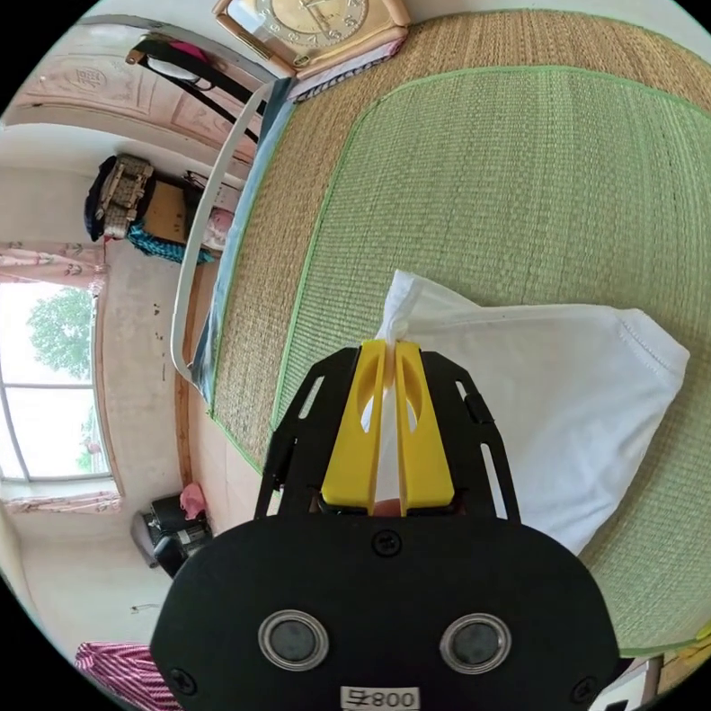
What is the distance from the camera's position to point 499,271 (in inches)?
8.56

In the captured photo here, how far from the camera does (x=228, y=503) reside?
7.226ft

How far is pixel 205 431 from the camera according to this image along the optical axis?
96.60 inches

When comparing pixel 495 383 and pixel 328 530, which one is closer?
pixel 328 530

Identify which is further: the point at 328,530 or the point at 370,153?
the point at 370,153

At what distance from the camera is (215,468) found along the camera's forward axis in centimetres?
234.0

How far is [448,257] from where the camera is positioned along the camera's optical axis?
25.1 cm

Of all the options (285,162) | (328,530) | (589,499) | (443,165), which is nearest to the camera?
(328,530)

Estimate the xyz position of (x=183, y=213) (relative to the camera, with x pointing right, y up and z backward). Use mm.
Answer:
(-1401, 1090, -1568)

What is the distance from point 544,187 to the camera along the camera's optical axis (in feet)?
0.584

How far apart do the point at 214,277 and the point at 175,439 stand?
221.4cm

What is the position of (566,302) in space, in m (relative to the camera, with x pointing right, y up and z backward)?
(0.193, 0.048, -0.176)

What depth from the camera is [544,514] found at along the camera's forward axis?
0.564ft

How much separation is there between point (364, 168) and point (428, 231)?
0.173 metres

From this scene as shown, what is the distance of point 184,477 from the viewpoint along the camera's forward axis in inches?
115.67

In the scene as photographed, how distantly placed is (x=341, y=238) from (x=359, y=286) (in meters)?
0.089

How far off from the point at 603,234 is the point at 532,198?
8.3 centimetres

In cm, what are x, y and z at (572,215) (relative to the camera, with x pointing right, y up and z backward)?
(20.9, 13.9, -16.4)

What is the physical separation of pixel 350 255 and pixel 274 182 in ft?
1.144

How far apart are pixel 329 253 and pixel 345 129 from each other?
10.28 inches

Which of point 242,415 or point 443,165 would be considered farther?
point 242,415

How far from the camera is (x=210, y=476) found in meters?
2.467

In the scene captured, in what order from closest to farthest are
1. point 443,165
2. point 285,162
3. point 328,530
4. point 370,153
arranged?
point 328,530 → point 443,165 → point 370,153 → point 285,162
